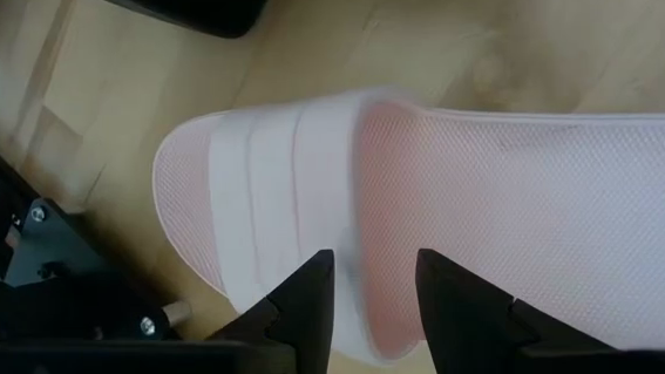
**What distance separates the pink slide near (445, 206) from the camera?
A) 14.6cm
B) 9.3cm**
A

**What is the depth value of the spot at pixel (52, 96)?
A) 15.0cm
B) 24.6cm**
B

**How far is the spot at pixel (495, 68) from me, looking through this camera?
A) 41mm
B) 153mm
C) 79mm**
B

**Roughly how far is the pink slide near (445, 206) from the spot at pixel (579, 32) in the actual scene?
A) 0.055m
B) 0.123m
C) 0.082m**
C

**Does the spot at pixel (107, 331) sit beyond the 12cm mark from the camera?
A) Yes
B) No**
A

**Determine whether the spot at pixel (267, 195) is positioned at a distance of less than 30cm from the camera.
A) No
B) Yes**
B

